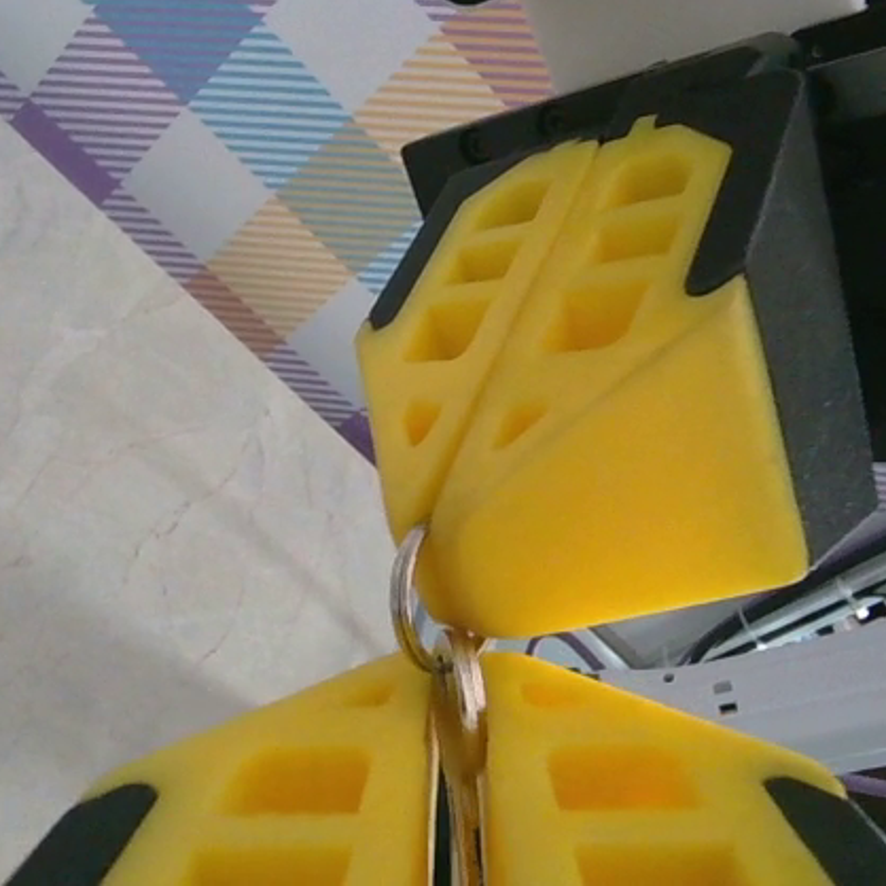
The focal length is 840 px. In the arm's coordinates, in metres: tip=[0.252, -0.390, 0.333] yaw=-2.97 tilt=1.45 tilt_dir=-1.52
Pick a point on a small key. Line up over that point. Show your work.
Small key: at (458, 694)
Spot straight below the gripper: (457, 695)
Offset right in the image ≈ -0.011 m
Offset up in the image ≈ -0.009 m
Image right, in the arm's axes = (cos(yaw), sin(yaw)) = (cos(-2.97), sin(-2.97)) = (-0.985, -0.171)
Image up, in the arm's axes = (-sin(yaw), cos(yaw)) = (0.171, -0.985)
Move = offset right · image right + offset up · image up = -0.011 · (-0.985, -0.171) + (-0.009) · (0.171, -0.985) = (0.009, 0.011) m
Target = tip + move = (0.252, -0.390) + (0.009, 0.011) = (0.261, -0.379) m
Length of the move = √(0.009² + 0.011²) = 0.014 m
Lined up to begin with (within 0.02 m)? 0.014 < 0.02, so yes
